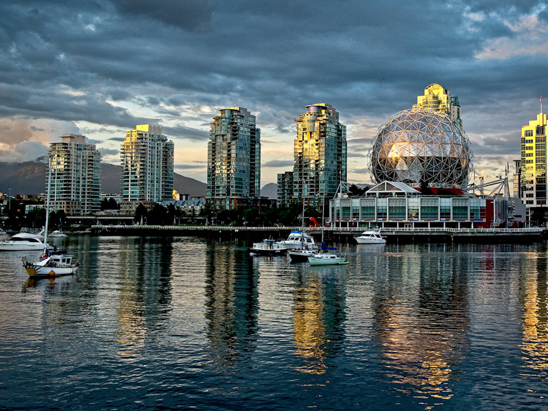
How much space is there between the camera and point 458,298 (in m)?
54.3

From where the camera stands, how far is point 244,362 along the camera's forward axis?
3226cm

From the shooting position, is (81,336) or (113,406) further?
(81,336)

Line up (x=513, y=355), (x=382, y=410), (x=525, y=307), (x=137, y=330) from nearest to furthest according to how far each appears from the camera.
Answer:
1. (x=382, y=410)
2. (x=513, y=355)
3. (x=137, y=330)
4. (x=525, y=307)

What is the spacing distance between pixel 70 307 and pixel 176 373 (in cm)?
2185

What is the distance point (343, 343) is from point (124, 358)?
13729mm

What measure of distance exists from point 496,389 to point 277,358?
40.1 feet

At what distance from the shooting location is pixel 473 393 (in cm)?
2751

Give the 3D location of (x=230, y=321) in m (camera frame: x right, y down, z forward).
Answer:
(-3.30, 8.91, 42.77)

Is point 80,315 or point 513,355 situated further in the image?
point 80,315

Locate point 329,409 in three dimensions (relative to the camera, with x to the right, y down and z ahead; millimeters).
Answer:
(2578, 9402, 25684)

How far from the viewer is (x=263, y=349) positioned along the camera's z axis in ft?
114

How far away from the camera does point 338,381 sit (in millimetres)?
29277

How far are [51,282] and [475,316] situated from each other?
4731 cm

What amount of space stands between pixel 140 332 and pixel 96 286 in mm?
25456

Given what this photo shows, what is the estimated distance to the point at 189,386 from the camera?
28.5m

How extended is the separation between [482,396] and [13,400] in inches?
892

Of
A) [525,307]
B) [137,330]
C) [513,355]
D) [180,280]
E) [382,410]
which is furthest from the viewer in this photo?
[180,280]

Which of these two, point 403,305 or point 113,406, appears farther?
point 403,305

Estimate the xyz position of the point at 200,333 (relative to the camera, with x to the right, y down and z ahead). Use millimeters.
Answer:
(-5074, 8906, 38833)

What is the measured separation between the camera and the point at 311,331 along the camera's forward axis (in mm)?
39670

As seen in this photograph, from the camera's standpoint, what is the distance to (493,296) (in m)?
55.0

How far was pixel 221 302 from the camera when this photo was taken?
169 feet
